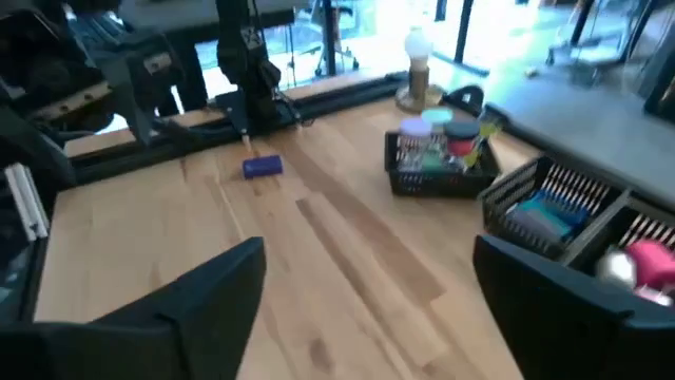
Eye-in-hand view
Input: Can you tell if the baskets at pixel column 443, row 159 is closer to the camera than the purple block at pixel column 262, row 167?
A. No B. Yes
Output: B. Yes
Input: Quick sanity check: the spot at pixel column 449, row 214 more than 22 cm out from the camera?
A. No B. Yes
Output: B. Yes
